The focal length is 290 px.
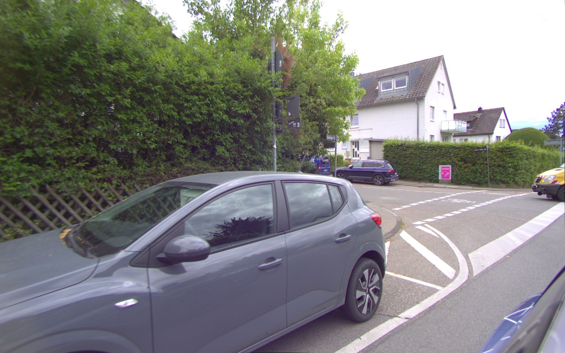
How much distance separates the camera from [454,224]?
828 cm

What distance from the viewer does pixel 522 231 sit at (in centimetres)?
732

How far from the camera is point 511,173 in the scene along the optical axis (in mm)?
20089

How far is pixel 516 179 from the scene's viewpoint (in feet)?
66.8

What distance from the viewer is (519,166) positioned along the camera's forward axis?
66.1 ft

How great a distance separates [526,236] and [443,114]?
2798cm

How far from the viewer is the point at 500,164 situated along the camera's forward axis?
2001 cm

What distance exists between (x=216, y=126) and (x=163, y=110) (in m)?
1.09

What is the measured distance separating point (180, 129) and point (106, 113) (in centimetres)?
134

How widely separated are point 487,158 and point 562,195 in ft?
21.9

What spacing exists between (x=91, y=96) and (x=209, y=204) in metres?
2.74

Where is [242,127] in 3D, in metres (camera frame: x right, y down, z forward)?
(-0.78, -0.95, 6.28)

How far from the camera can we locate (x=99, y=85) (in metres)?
4.39

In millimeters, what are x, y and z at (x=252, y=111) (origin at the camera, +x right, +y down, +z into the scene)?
(-591, -1313, 6464)

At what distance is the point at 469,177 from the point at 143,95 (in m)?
21.7

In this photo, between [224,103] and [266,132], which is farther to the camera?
[266,132]

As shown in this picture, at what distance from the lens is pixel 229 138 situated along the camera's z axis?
23.3 ft

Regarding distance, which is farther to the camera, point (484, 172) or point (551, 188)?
point (484, 172)

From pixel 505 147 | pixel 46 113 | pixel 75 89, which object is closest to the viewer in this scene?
pixel 46 113

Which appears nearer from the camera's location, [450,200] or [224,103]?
[224,103]

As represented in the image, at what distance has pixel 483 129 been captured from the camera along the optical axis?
48.1 metres

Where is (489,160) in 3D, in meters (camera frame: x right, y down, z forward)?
(14.35, -0.81, 19.88)

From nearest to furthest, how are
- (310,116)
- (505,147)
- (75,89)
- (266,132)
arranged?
(75,89)
(266,132)
(310,116)
(505,147)
